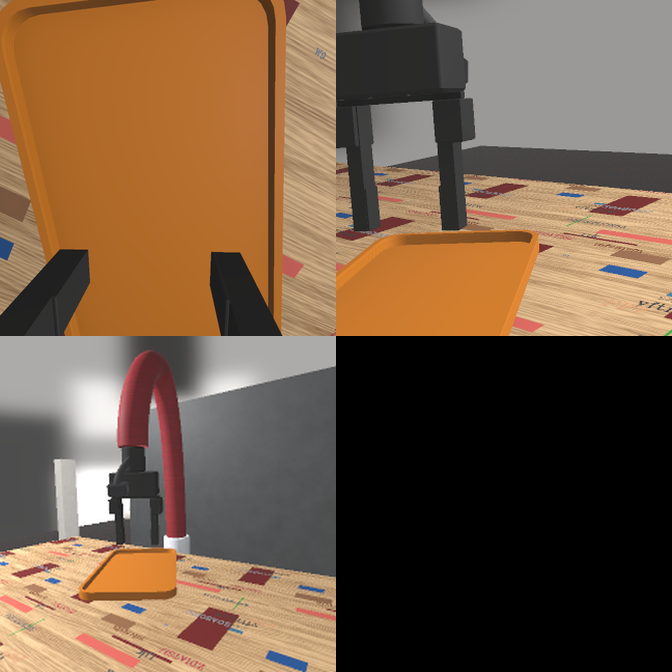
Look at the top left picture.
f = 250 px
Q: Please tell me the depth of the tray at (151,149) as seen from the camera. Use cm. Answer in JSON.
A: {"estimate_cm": 18.0}
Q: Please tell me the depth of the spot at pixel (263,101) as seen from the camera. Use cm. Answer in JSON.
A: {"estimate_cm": 17.0}
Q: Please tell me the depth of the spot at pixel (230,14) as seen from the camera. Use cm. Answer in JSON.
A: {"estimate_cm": 15.7}
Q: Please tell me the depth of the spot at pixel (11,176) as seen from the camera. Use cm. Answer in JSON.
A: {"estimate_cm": 19.1}
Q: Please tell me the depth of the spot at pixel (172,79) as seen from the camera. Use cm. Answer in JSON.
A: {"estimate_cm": 16.8}
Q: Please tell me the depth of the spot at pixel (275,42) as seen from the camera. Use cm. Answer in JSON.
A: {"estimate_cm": 15.0}
